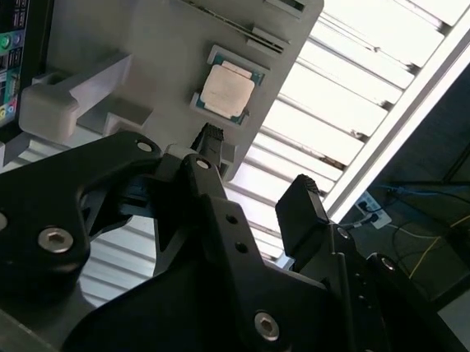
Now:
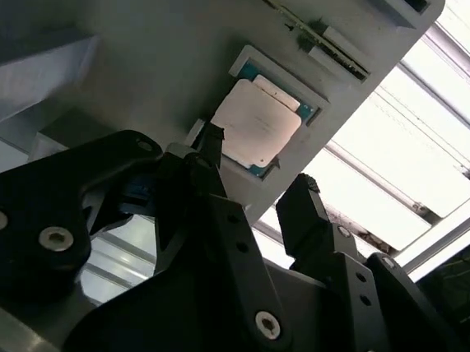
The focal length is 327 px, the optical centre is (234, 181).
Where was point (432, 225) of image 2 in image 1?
[365, 143]
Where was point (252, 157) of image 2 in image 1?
[230, 110]
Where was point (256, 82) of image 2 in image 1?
[223, 65]
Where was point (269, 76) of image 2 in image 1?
[230, 60]
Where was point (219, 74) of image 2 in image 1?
[201, 64]
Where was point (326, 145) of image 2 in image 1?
[277, 97]
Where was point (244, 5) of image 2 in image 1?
[209, 22]
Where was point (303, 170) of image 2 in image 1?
[267, 117]
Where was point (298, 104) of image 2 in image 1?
[250, 73]
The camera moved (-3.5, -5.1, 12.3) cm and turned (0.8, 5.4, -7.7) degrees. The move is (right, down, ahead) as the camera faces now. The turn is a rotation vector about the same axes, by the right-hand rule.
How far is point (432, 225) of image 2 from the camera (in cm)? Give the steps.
In image 1: (365, 143)
Lens distortion: small
With the camera's turn undone = (365, 143) rotated by (-0.8, -5.4, 7.7) degrees = (334, 164)
Parallax in x = 334 − 432 = -98 px
Pixels from centre = 334 − 234 = 100 px
Depth = (focal length × move right − pixels from centre × move ahead) ÷ parallax = (327 × (-3.5) − 100 × 12.3) ÷ (-98) = (-1144.5 − 1230) ÷ (-98) = -2374.5 ÷ (-98) = 24.2 cm
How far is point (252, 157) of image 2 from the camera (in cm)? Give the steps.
In image 1: (230, 110)
Lens distortion: small
With the camera's turn undone = (230, 110) rotated by (-0.8, -5.4, 7.7) degrees = (208, 113)
Parallax in x = 208 − 252 = -44 px
Pixels from centre = 208 − 234 = -26 px
Depth = (focal length × move right − pixels from centre × move ahead) ÷ parallax = (327 × (-3.5) − (-26) × 12.3) ÷ (-44) = (-1144.5 − (-319.8)) ÷ (-44) = -824.7 ÷ (-44) = 18.7 cm
